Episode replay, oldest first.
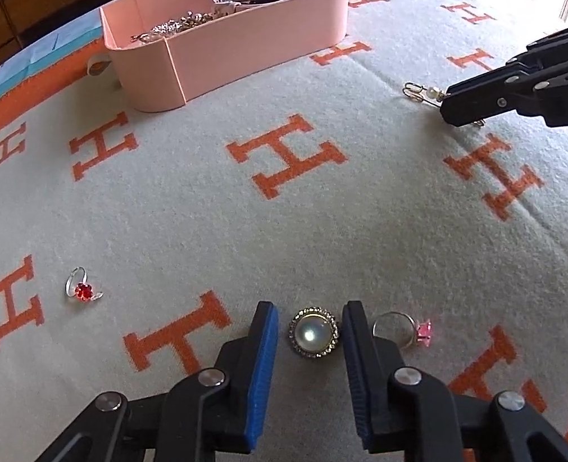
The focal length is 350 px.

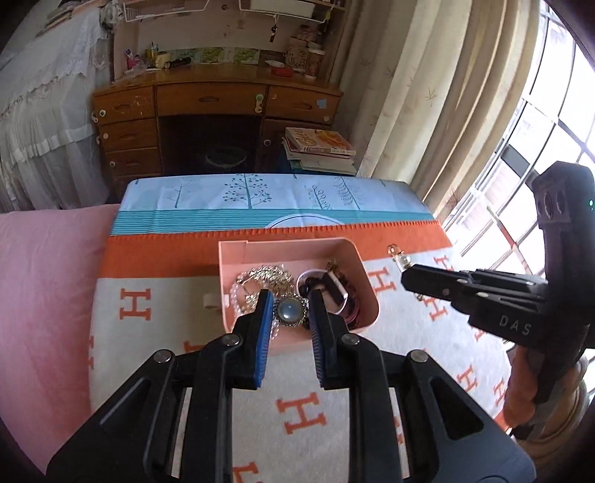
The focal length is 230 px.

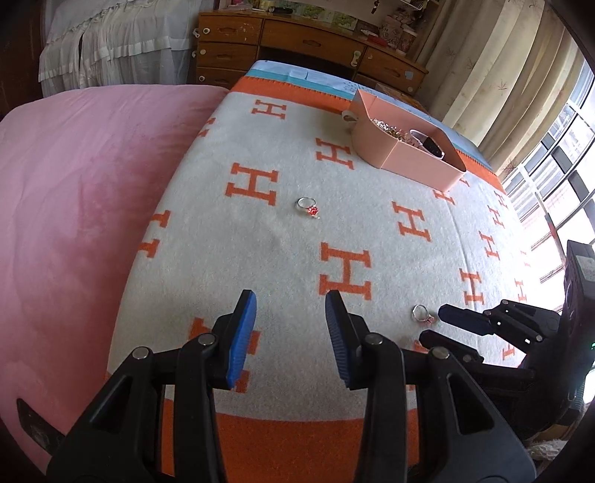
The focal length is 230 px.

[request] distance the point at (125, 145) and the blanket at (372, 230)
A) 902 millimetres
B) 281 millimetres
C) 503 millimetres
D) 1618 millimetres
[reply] C
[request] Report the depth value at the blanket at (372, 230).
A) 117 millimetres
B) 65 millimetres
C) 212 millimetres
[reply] C
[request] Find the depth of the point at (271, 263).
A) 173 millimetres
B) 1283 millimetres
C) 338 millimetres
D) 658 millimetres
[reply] A
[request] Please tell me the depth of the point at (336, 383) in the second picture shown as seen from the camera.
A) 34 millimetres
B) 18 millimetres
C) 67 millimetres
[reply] C
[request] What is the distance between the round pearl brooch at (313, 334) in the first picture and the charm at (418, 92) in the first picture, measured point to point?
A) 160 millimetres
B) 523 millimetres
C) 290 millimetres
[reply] A
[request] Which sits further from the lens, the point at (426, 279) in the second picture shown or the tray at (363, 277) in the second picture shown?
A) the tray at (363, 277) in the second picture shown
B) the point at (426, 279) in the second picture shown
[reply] A
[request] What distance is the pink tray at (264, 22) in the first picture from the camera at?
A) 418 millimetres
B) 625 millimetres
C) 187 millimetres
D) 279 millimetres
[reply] C
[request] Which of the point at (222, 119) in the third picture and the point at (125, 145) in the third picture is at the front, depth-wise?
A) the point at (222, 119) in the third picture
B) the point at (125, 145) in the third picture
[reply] A
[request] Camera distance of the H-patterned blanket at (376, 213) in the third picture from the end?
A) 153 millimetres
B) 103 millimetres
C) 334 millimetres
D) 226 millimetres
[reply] A
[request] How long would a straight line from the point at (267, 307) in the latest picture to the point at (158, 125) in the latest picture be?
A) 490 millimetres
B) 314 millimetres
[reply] A
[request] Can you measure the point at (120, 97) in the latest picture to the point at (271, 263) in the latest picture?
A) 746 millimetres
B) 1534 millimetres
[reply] A
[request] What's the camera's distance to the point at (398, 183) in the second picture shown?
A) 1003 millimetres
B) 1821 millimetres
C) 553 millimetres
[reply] C
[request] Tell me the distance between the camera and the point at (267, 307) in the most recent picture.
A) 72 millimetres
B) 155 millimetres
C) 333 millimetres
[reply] B
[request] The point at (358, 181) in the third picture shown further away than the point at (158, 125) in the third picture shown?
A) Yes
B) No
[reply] B
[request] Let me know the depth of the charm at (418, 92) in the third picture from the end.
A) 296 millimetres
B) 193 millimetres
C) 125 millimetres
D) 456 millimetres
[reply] B
